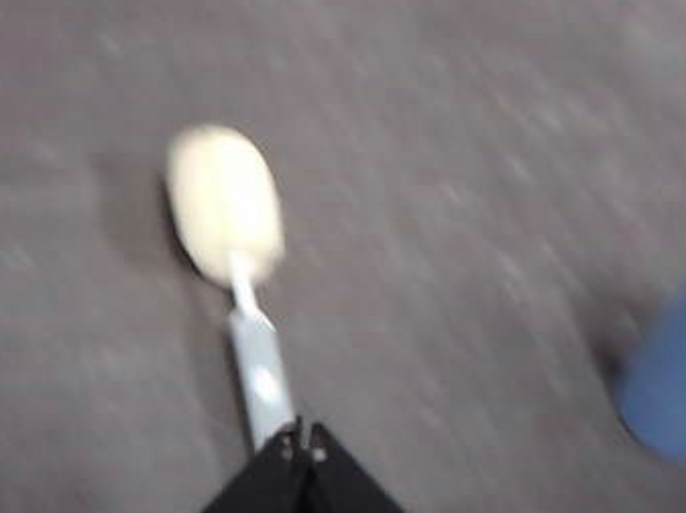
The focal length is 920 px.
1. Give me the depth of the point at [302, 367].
about 445 millimeters
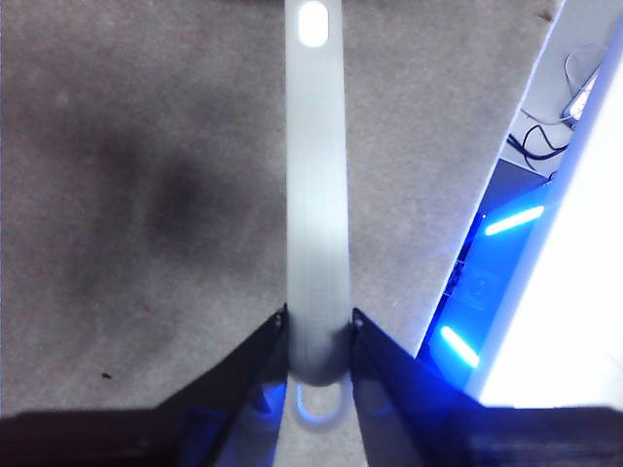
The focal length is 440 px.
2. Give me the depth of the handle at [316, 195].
about 114 millimeters
